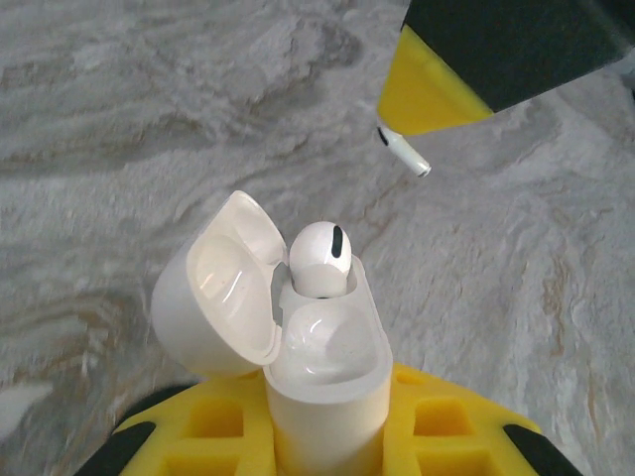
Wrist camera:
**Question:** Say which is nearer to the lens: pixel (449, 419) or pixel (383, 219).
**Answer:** pixel (449, 419)

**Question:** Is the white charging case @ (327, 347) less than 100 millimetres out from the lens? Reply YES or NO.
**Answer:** YES

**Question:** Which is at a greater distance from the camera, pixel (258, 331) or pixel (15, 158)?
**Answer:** pixel (15, 158)

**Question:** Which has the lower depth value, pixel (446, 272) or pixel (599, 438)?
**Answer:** pixel (599, 438)

